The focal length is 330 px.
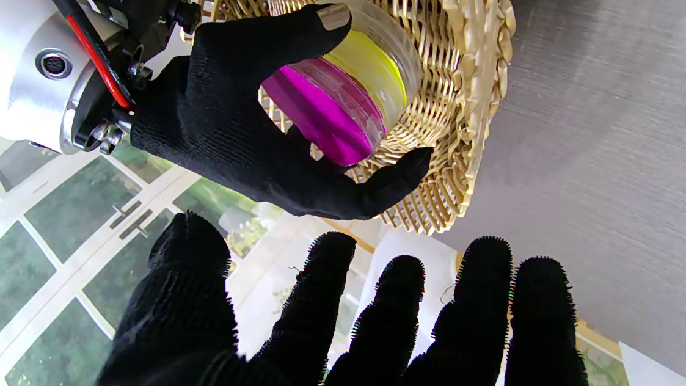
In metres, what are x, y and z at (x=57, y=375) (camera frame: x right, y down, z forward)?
(-0.461, 0.294, 0.529)

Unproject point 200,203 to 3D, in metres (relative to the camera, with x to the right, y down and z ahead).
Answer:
(-0.275, 0.021, 0.642)

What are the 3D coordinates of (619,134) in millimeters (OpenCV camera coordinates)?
(148, -31, 176)

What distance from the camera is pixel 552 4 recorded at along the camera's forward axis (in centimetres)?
14.6

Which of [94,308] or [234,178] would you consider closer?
[234,178]

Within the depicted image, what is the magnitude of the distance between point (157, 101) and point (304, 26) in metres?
0.085

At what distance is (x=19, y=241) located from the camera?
2.163 feet

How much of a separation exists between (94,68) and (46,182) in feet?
2.535

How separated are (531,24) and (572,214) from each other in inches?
6.45

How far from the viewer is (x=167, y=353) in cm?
6.0

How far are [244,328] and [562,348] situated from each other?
20.85 inches

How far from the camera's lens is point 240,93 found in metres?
0.155

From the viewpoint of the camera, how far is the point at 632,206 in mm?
212

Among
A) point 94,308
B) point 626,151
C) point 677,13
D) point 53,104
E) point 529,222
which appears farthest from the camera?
point 94,308

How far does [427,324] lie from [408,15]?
1.453 ft

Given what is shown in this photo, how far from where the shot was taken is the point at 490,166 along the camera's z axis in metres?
0.275

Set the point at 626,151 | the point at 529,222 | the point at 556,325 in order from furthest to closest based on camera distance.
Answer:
the point at 529,222, the point at 626,151, the point at 556,325

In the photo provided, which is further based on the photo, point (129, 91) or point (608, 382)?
point (608, 382)

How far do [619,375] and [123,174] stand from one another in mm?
912

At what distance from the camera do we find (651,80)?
5.73 inches

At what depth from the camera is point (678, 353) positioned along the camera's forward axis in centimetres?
33.3

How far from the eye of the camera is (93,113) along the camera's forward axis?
16.0 centimetres

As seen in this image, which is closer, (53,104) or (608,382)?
(53,104)
